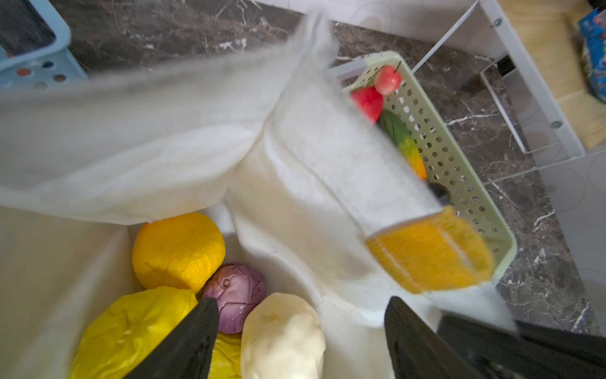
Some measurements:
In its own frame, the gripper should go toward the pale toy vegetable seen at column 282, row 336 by 1.1 centimeters left and 6.0 centimeters down.
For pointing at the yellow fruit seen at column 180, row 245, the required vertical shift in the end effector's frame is down.
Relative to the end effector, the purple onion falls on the left.
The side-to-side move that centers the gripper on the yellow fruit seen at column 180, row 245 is 9.2 centimeters left.
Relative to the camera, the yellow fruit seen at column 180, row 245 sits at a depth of 16.5 centimeters.
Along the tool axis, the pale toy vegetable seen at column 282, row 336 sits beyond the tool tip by 2.6 centimeters.
